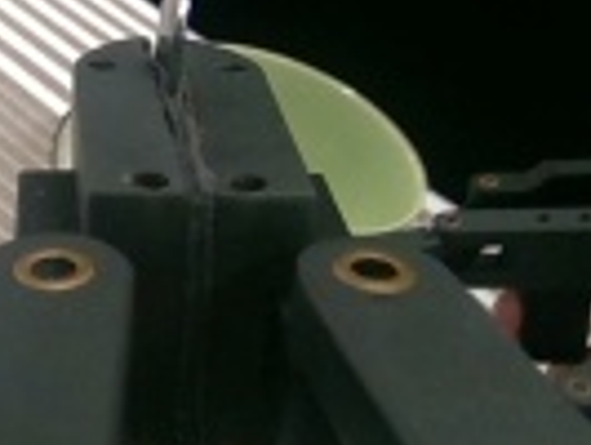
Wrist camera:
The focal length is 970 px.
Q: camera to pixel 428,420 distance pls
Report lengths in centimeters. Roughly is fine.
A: 7
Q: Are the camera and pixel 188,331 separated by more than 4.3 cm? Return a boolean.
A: True
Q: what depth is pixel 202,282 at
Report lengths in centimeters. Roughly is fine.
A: 9
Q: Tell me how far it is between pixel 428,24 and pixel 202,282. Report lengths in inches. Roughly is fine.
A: 51
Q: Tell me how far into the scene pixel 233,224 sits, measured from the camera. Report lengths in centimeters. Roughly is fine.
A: 9
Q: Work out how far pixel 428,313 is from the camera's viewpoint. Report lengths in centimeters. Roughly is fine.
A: 8
